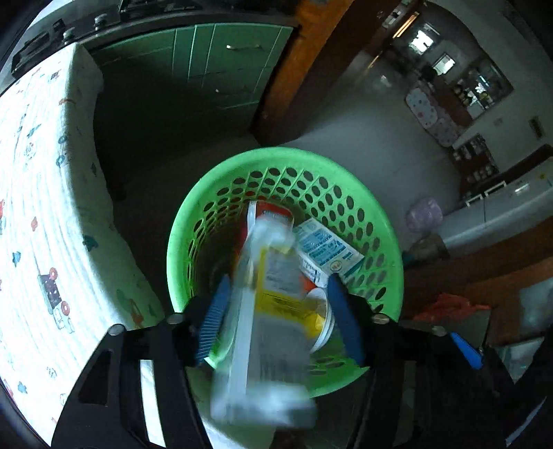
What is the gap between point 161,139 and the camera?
0.75 meters

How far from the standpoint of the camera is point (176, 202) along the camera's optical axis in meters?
0.89

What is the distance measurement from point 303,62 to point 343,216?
0.74 metres

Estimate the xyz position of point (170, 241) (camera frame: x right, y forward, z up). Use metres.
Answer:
(-0.088, 0.157, -0.015)

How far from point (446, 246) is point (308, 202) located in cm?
150.4

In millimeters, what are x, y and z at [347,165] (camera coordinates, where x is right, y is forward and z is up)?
(488, 1409, 403)

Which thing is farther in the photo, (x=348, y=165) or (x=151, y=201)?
(x=348, y=165)

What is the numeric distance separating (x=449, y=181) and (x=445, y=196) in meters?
0.49

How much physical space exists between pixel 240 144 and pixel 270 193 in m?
0.94

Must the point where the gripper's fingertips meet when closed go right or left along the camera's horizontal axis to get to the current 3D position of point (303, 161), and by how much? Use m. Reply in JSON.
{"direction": "right", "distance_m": 0.030}

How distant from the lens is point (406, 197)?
157.3 centimetres

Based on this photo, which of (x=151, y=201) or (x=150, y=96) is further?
(x=151, y=201)

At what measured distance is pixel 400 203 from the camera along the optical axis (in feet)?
4.93

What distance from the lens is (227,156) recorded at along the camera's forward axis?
3.489 ft

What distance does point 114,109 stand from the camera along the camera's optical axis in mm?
453

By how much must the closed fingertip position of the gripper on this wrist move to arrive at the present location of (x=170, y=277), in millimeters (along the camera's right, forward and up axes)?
(-84, 17, -8)

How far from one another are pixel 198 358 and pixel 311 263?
21.9 cm

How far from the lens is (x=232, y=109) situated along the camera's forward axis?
2.852ft

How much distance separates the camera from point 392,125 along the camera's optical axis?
1.99 meters

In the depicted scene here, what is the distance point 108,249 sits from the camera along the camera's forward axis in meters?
0.15

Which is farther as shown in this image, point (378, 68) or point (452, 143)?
point (378, 68)

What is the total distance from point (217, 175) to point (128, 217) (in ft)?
2.77

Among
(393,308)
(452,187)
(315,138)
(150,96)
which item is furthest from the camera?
(452,187)

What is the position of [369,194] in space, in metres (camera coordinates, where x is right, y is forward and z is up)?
(0.120, 0.261, 0.038)

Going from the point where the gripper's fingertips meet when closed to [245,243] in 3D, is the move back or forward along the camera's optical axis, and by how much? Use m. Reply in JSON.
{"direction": "forward", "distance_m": 0.107}

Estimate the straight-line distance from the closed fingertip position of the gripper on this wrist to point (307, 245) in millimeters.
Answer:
167

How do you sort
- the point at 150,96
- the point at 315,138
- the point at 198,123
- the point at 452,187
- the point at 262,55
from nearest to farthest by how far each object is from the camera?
the point at 150,96 < the point at 262,55 < the point at 198,123 < the point at 315,138 < the point at 452,187
